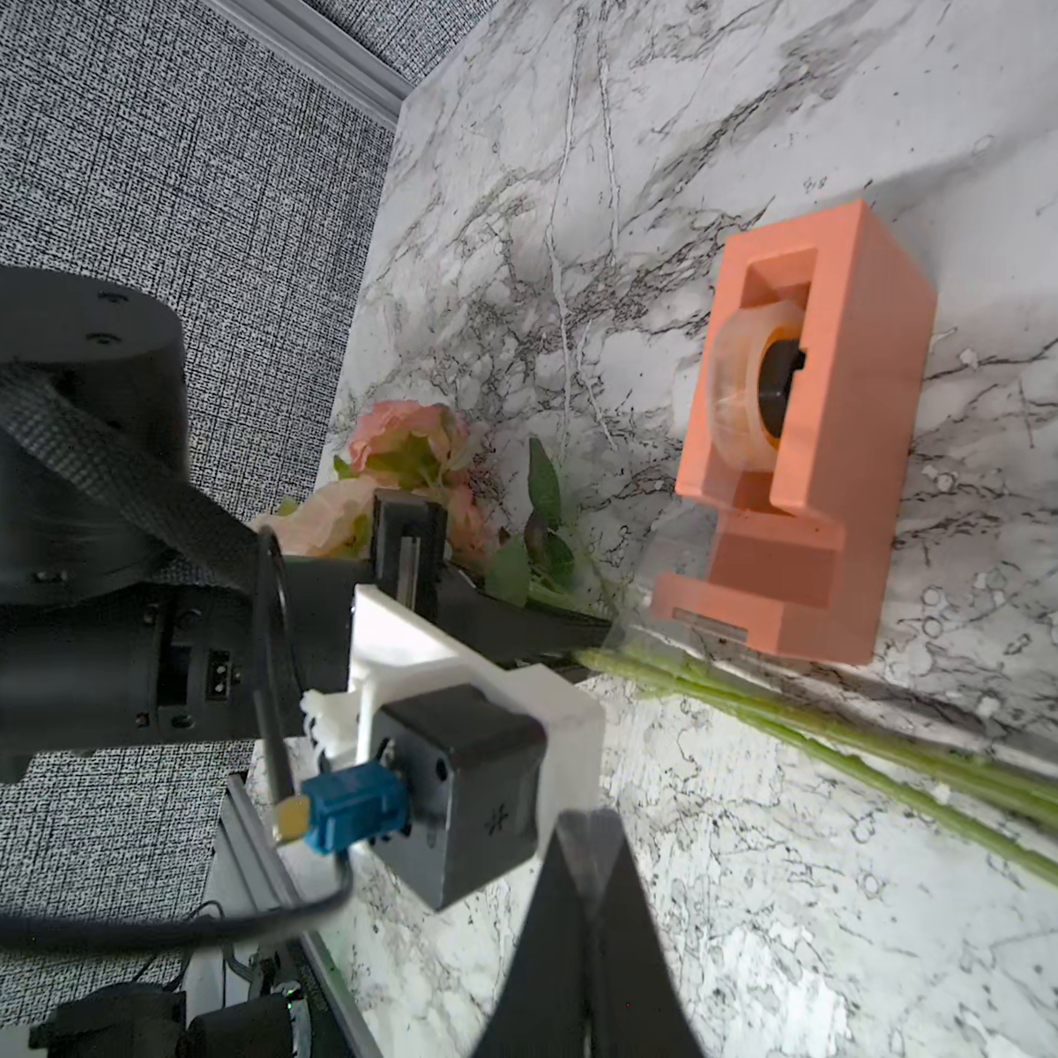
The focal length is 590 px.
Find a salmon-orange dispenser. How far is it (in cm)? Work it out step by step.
Location: (796, 450)
Endpoints: (758, 649), (844, 205)
Size in pixels = √((844 − 758)² + (649 − 205)²) = 452 px
Actual size ≈ 11.3 cm
Depth = focal length × actual size ÷ size in pixels = 590 × 11.3 ÷ 452 = 14.8 cm
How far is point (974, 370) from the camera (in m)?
0.182
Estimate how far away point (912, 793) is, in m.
0.170
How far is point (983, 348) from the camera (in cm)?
18.1
